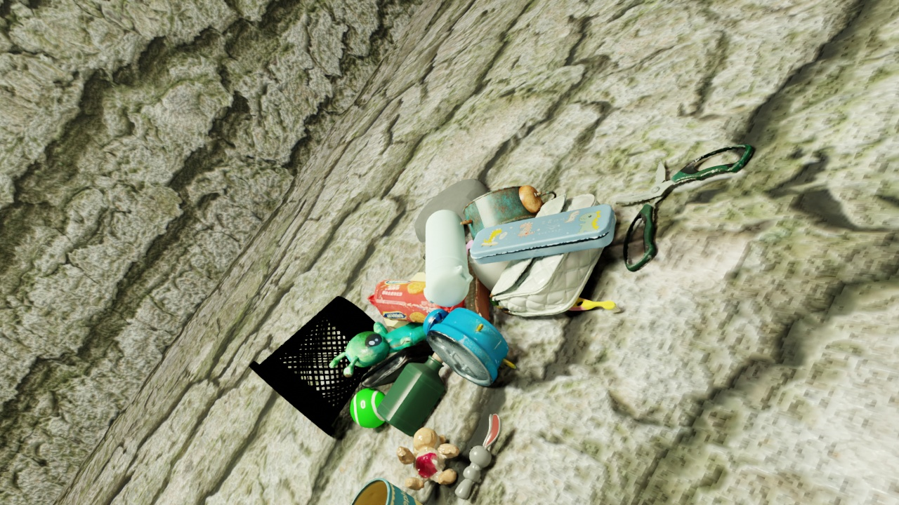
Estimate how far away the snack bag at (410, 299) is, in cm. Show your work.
Edge pixels: (369, 296), (463, 306)
Real size across the line of sight: about 16.3 cm
Size in the image = sqrt((463 - 369)^2 + (306 - 296)^2) = 95 px
Focal length: about 640 px
Distance = focal length * real size / size in the image = 640 * 16.3 / 95 = 109.8 cm
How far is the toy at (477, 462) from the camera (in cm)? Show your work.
Edge pixels: (496, 413), (464, 499)
Real size across the line of sight: about 11.8 cm
Size in the image = sqrt((496 - 464)^2 + (499 - 413)^2) = 92 px
Distance = focal length * real size / size in the image = 640 * 11.8 / 92 = 82.1 cm
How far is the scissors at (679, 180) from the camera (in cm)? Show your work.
Edge pixels: (749, 144), (626, 268)
Real size across the line of sight: about 23.3 cm
Size in the image = sqrt((749 - 626)^2 + (268 - 144)^2) = 175 px
Distance = focal length * real size / size in the image = 640 * 23.3 / 175 = 85.2 cm
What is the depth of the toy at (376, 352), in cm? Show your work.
Edge pixels: (331, 368), (419, 323)
Real size across the line of sight: about 17.0 cm
Size in the image = sqrt((419 - 331)^2 + (368 - 323)^2) = 99 px
Distance = focal length * real size / size in the image = 640 * 17.0 / 99 = 109.9 cm
